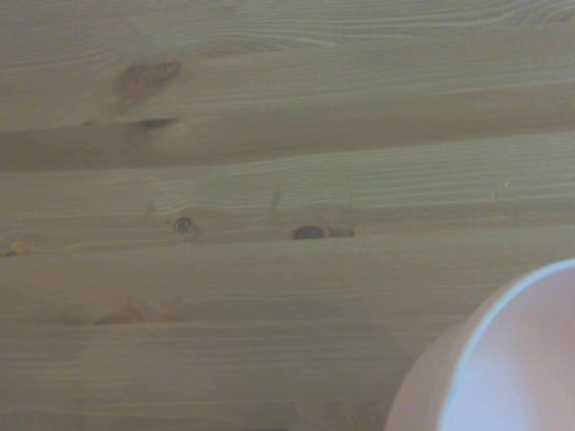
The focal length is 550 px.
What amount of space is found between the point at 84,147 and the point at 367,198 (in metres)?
0.17

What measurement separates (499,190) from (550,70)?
0.270ft

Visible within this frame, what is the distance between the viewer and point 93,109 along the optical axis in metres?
0.35

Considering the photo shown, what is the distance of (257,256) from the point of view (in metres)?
0.30

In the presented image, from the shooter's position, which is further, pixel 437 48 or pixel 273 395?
pixel 437 48

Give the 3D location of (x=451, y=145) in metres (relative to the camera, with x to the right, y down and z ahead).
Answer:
(0.093, -0.041, 0.311)

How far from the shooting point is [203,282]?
0.30 m

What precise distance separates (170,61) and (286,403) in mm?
222

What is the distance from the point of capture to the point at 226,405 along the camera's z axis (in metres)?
0.28

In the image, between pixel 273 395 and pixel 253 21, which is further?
pixel 253 21

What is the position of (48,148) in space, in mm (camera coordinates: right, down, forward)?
(-146, -43, 343)

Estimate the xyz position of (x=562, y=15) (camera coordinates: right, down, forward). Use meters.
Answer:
(0.165, -0.121, 0.331)

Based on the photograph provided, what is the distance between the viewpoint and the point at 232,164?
32.4 centimetres

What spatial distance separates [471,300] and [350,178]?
9.1 cm

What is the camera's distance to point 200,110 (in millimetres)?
339

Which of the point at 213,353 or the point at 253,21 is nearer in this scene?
the point at 213,353

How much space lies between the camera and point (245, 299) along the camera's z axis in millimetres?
294

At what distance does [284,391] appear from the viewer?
27.5cm

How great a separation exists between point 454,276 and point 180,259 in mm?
147

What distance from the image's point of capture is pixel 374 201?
0.30 m

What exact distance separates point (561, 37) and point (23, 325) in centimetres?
34.7
